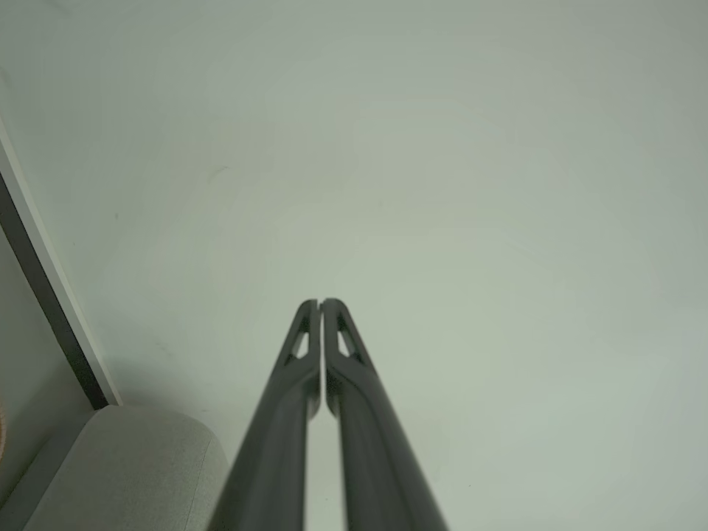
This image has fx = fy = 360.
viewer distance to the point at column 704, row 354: 78.8cm
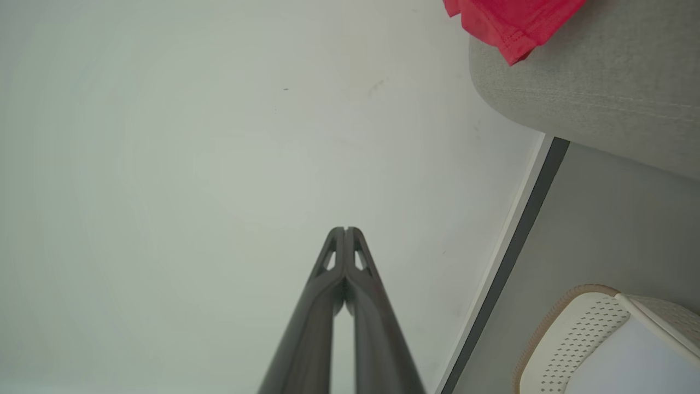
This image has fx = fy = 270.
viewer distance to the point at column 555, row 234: 57.1cm
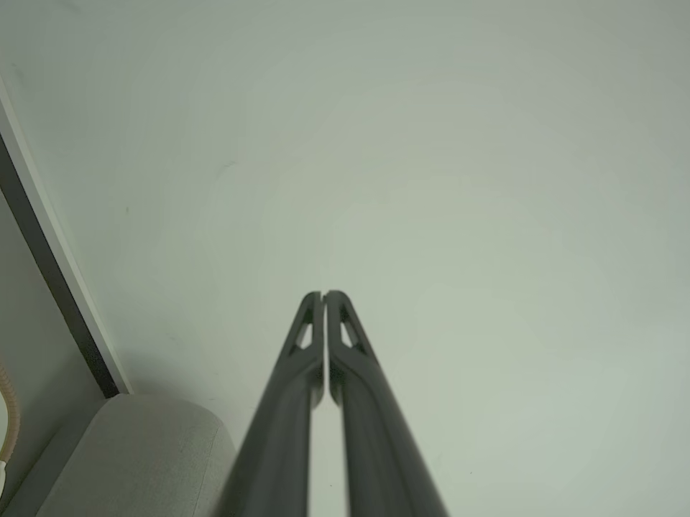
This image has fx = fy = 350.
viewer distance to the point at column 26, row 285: 56.0cm
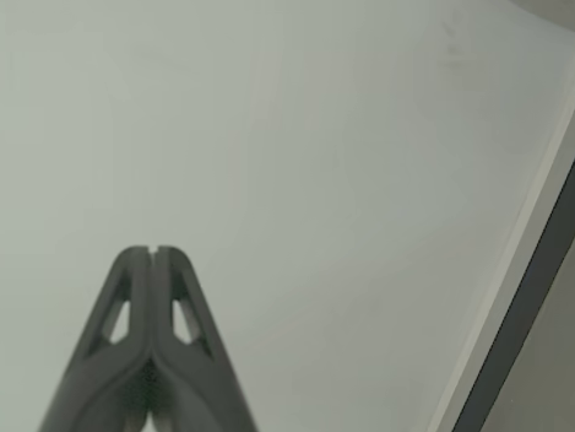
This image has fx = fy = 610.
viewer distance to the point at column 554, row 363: 73.6cm
